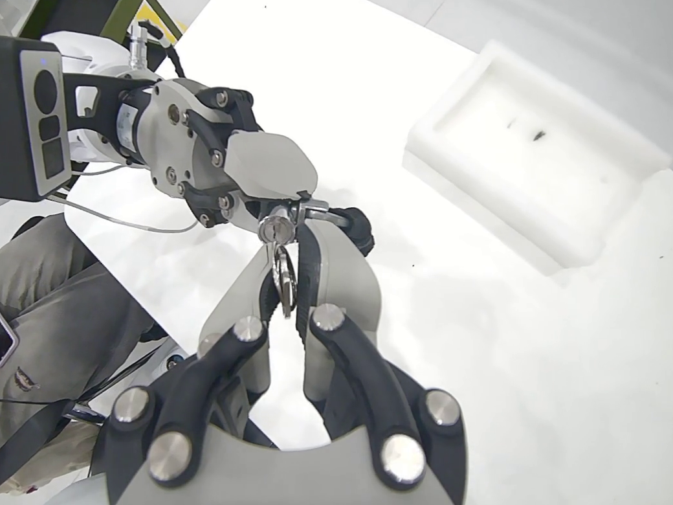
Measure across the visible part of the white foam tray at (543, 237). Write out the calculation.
Real span ≈ 16.9 cm
Edges: (494, 215), (577, 93)
Span in the image = √((577 − 494)² + (215 − 93)²) = 148 px
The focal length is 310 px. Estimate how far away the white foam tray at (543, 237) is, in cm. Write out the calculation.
Depth = focal length × real span ÷ span in the image = 310 × 16.9 ÷ 148 = 35.4 cm
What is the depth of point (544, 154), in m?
0.370
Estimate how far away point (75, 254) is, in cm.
67.4
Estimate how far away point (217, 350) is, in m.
0.080
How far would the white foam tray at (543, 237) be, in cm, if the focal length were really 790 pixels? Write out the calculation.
Depth = focal length × real span ÷ span in the image = 790 × 16.9 ÷ 148 = 90.2 cm
